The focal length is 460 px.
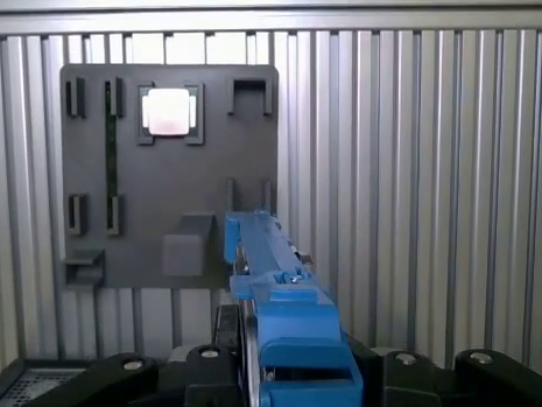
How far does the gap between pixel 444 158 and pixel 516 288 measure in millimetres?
155

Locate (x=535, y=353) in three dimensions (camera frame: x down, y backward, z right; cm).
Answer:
(15.4, -49.5, 27.2)

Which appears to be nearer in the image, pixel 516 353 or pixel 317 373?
pixel 317 373

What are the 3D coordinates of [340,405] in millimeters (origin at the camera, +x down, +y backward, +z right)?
(41, -97, 14)

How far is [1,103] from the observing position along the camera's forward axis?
419 millimetres

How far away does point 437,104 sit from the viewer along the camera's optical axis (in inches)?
17.91

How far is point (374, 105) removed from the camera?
45.0 centimetres

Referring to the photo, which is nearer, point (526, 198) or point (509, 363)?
point (509, 363)

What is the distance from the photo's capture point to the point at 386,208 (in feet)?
1.516

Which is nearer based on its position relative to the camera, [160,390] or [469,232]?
[160,390]

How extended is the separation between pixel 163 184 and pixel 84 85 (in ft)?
0.394

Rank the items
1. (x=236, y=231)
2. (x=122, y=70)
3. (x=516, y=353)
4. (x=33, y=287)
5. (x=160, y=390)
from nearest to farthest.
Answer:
1. (x=160, y=390)
2. (x=236, y=231)
3. (x=122, y=70)
4. (x=33, y=287)
5. (x=516, y=353)

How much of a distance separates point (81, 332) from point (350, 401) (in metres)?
0.425

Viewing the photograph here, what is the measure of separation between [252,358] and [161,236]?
35.2 cm

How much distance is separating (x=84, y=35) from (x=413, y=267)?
397 millimetres

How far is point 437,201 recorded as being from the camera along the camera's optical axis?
46.5cm

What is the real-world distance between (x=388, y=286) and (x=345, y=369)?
0.386 meters

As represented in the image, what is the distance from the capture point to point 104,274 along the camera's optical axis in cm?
44.3

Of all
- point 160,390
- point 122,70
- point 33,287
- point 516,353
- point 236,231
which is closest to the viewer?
point 160,390

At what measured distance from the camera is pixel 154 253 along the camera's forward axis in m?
0.445

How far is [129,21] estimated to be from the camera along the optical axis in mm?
419

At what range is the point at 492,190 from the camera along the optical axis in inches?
18.43

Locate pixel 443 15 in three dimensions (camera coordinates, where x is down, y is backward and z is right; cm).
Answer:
(-18.1, -44.2, 16.6)
